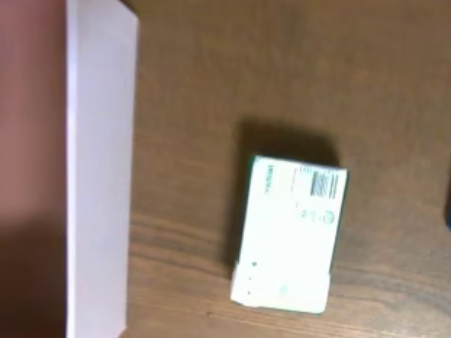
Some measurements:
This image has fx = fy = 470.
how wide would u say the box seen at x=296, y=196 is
Just about 5.2 cm.
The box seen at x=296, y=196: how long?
That's around 8.4 cm.
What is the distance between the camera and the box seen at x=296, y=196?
Looks like 26.1 cm.
